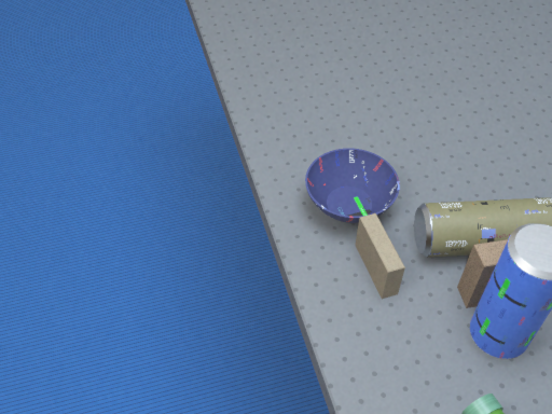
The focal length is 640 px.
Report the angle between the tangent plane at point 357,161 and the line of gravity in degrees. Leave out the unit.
29
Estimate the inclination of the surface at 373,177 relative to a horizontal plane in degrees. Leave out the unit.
54
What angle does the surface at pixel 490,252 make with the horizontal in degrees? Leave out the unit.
0
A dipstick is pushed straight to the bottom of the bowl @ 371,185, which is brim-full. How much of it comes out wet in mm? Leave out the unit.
34
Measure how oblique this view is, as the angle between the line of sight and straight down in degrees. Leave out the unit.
40
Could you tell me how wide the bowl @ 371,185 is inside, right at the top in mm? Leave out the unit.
92
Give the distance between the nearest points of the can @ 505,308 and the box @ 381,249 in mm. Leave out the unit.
70
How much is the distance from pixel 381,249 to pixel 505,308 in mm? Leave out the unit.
123
